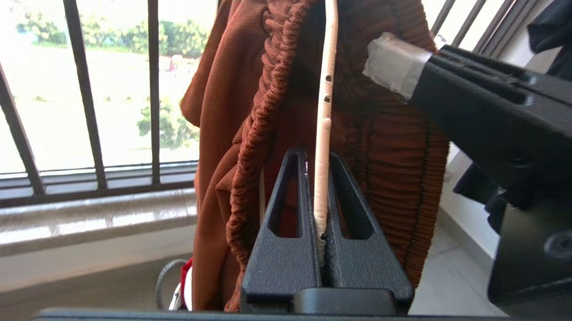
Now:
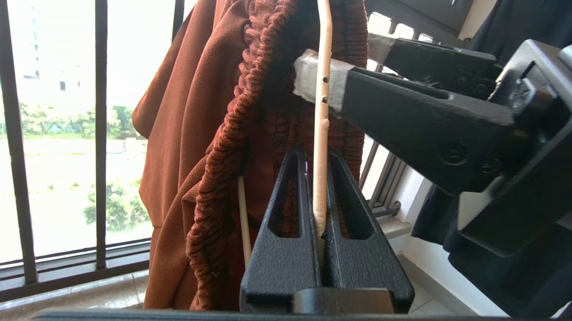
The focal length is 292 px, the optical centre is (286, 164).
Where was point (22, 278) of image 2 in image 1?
[95, 183]
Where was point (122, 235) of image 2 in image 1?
[173, 155]
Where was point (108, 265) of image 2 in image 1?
[162, 181]
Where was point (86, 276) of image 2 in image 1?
[145, 188]
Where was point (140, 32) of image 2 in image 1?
out of view
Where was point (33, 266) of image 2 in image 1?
[103, 175]
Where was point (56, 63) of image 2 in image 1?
out of view
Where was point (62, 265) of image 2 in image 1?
[125, 176]
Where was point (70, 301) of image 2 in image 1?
[133, 206]
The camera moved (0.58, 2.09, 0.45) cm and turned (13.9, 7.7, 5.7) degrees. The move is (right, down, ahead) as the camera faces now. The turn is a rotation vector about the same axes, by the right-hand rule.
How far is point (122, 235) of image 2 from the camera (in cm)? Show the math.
In image 1: (173, 155)
Lens distortion: small
Without the rotation = (173, 155) rotated by (-13.9, -7.7, -5.7) degrees = (124, 243)
Parallax in y = 243 - 235 = 8 px, too small to triangulate
Depth by eye ~ 75.0 cm
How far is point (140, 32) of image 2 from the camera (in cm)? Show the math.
In image 1: out of view, so can't triangulate
Depth by eye ~ 53.6 cm
